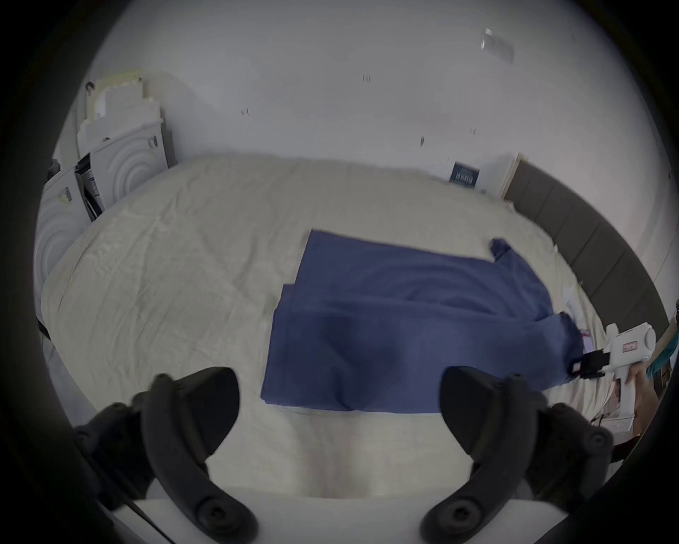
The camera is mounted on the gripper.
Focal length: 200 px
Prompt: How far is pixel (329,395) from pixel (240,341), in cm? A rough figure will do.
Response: approx. 13 centimeters

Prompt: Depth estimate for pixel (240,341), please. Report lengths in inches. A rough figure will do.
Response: approx. 9 inches

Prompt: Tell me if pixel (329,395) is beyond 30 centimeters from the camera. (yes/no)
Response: no

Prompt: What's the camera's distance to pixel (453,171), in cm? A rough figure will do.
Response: approx. 93 centimeters

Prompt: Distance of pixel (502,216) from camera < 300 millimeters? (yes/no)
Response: no

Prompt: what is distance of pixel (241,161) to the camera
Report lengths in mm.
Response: approx. 796 millimeters

